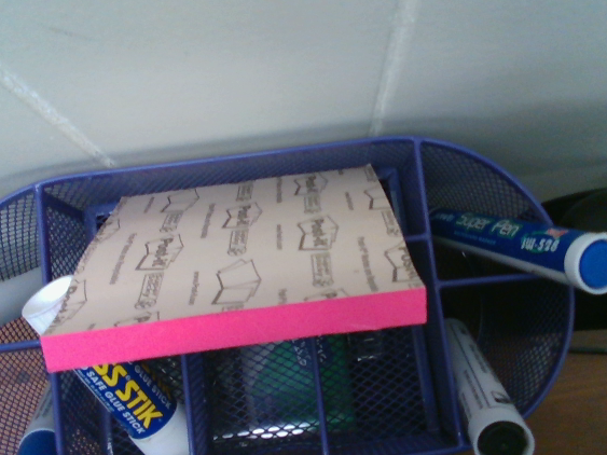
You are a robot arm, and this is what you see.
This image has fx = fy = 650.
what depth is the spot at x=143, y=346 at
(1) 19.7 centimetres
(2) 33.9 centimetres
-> (1)
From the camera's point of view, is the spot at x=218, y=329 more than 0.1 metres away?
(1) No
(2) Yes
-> (2)
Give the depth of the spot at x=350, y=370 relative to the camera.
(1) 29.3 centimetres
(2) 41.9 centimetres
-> (1)
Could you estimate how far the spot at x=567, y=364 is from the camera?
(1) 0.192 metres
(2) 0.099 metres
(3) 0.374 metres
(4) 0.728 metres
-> (3)
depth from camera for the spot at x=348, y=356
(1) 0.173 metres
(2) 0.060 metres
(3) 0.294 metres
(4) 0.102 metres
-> (3)
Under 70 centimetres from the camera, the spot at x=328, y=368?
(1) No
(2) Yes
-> (2)
